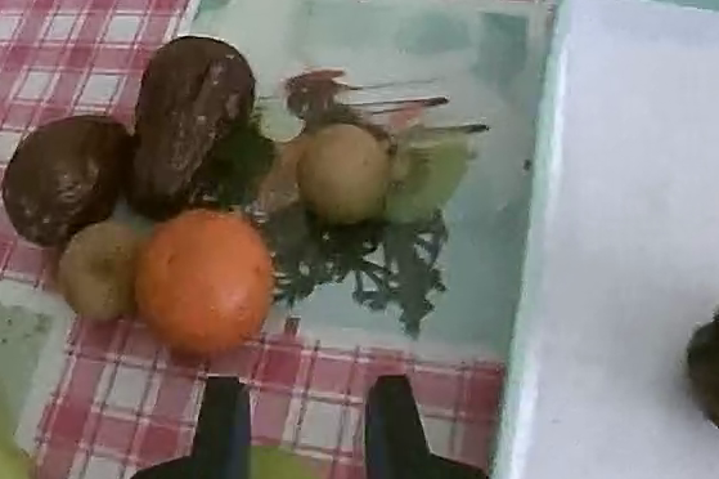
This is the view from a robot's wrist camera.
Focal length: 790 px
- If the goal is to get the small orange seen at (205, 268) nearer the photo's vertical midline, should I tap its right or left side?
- Left
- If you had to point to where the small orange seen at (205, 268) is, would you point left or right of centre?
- Left
